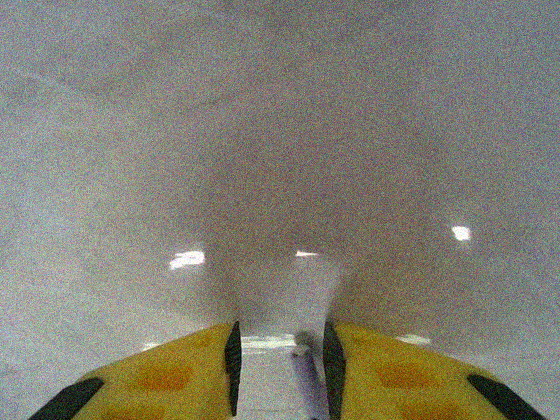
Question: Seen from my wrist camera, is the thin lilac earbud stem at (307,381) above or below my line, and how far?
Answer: down: 15 millimeters

